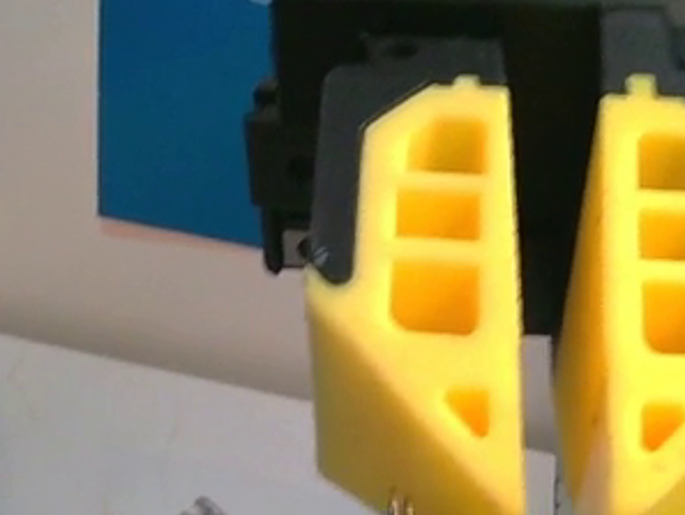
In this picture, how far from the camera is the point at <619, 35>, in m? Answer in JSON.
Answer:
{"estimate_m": 0.133}
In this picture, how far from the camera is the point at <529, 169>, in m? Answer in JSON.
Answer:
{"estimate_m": 0.154}
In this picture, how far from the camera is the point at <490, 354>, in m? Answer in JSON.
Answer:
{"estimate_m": 0.101}
